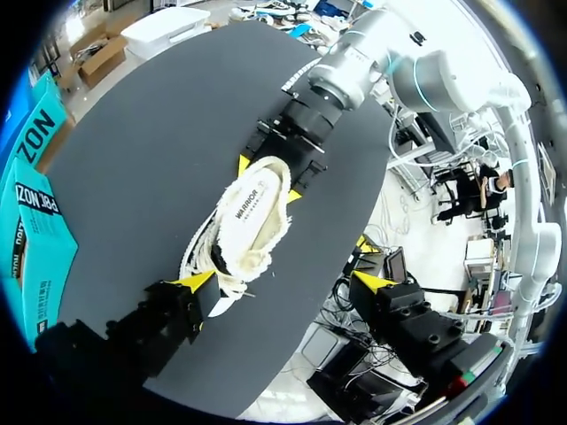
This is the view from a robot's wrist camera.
what is distance of point (130, 258) to the camera
Measure in mm. Just the number. -> 220
How far is point (283, 245) from where the picture was taken, in mm? Just the number. -> 314
Give the depth of point (347, 189) relative to the camera. Measure in mm. Just the number. -> 386
What's the camera's distance to point (152, 103), in mm? Just the number. -> 270
Less than 100 mm from the camera: is that where point (267, 279) is? Return a boolean. -> False
